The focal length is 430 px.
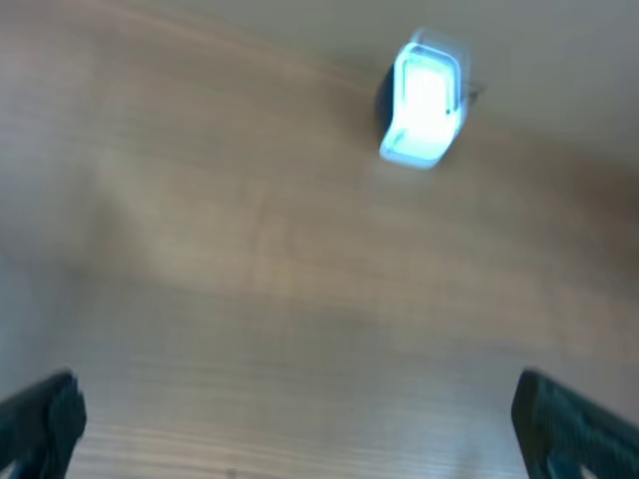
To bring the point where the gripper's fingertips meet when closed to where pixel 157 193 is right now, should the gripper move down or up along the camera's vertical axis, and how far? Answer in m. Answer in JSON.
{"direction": "up", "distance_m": 0.077}

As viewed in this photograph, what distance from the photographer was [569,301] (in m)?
0.54

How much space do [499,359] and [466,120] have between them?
36.4 cm

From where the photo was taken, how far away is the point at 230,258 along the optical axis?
397 mm

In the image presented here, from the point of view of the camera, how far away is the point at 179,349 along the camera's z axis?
34.0 cm

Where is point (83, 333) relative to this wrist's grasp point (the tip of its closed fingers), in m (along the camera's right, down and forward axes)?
(-0.175, 0.037, 0.224)

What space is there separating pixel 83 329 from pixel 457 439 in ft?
1.09

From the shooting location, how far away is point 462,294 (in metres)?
0.48

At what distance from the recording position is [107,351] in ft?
1.05

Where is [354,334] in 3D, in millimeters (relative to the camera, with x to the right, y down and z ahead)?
(32, 89, 407)

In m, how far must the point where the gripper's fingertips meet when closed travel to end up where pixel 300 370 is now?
0.29

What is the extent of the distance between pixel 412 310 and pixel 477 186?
0.756 ft

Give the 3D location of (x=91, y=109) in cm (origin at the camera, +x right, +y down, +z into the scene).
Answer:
(-22.8, -13.0, 41.9)

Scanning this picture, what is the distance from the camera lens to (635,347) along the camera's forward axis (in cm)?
54.5

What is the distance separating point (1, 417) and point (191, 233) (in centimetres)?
33.3

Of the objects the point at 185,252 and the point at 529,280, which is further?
the point at 529,280

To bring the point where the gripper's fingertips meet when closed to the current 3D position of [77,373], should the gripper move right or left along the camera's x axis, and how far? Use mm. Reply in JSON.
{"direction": "left", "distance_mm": 171}

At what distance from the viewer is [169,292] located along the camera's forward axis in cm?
36.0

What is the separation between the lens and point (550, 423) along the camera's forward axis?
8.2cm

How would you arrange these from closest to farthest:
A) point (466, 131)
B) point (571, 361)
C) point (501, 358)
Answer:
1. point (501, 358)
2. point (571, 361)
3. point (466, 131)

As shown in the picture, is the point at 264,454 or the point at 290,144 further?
the point at 290,144

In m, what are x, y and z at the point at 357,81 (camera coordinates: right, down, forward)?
(0.052, -0.219, 0.603)

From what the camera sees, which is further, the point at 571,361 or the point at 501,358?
the point at 571,361

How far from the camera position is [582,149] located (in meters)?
0.74

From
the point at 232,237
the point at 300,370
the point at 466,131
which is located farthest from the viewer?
the point at 466,131

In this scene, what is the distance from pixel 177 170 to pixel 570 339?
1.562ft

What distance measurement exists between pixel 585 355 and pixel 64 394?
0.56 meters
